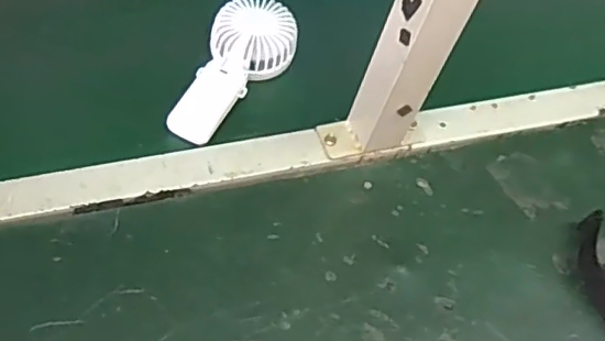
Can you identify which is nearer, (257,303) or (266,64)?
(257,303)

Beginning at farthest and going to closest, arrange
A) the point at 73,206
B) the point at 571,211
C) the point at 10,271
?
the point at 571,211
the point at 73,206
the point at 10,271

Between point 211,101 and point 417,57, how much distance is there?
193 mm

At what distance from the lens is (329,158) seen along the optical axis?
1.946 feet

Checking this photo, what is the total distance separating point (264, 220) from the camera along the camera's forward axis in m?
0.550

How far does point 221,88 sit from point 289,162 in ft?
0.324

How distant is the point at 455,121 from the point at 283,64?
0.179 m

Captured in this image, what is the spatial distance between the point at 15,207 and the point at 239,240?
196 millimetres

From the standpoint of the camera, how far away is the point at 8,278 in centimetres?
46.0

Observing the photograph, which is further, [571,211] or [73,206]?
[571,211]

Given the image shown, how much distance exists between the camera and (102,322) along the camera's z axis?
464 mm

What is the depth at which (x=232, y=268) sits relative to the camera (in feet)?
1.695

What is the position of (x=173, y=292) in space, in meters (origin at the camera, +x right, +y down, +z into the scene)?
(-0.108, 0.100, 0.494)

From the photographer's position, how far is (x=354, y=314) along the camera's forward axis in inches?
20.26

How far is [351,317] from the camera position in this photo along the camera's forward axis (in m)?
0.512

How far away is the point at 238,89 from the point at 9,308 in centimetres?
29.4

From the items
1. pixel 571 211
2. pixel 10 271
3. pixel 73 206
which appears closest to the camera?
pixel 10 271

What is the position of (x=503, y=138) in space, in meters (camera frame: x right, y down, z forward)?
(0.187, -0.031, 0.649)

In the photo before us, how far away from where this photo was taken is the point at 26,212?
49.5 centimetres

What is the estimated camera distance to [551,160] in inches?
25.23

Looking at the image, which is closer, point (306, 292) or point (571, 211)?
point (306, 292)

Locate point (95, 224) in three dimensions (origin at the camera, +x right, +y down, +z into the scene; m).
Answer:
(-0.182, 0.048, 0.511)

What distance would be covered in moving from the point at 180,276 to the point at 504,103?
374 millimetres
